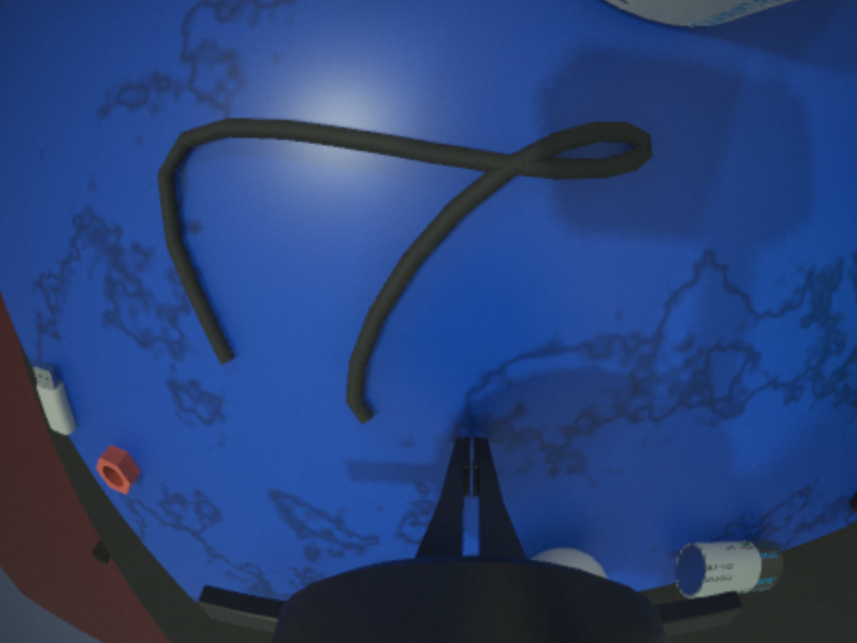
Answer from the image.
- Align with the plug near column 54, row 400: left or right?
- left
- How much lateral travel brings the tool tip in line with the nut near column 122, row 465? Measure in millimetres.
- left 157 mm
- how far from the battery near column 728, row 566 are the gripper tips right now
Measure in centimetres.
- approx. 13.0 cm
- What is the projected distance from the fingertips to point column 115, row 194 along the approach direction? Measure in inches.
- approx. 0.3 in
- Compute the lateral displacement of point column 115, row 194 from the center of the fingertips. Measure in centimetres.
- left 11.7 cm
